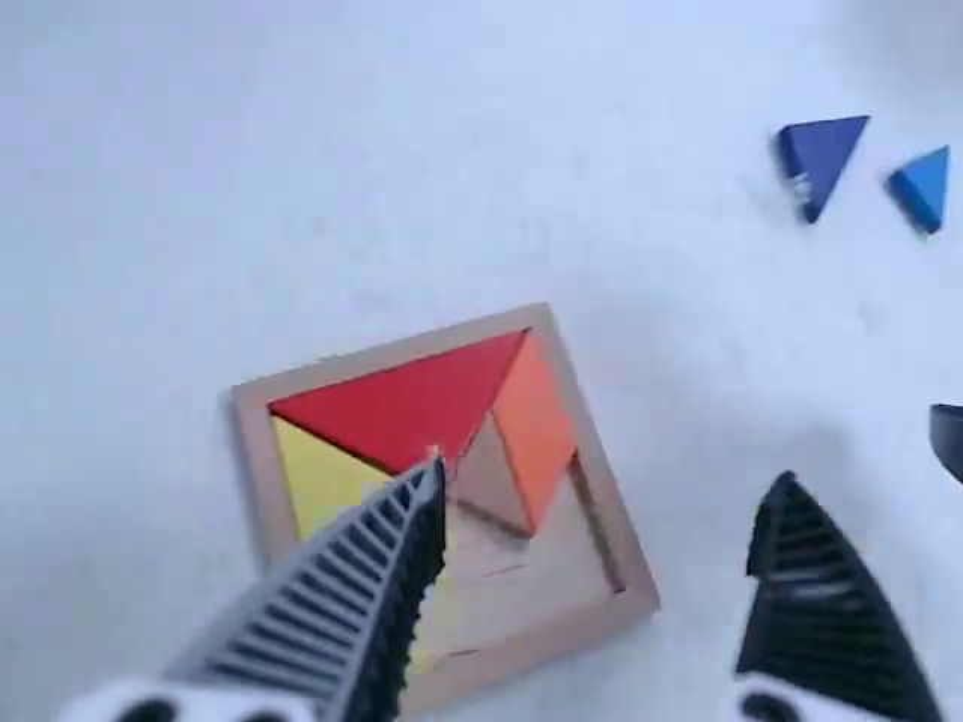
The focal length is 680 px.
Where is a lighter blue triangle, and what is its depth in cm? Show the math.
Pixel: (920, 185)
Edge pixels: (885, 186), (945, 191)
Span in pixels = √((945 − 885)² + (191 − 186)²) = 60 px
Real span ≈ 2.3 cm
Depth = focal length × real span ÷ span in pixels = 680 × 2.3 ÷ 60 = 26.1 cm
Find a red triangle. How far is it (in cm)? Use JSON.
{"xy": [400, 403], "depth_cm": 22.9}
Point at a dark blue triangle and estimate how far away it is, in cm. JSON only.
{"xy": [822, 157], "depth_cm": 27.9}
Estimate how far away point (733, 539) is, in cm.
24.1
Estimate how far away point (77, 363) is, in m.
0.225
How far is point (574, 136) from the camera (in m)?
0.273
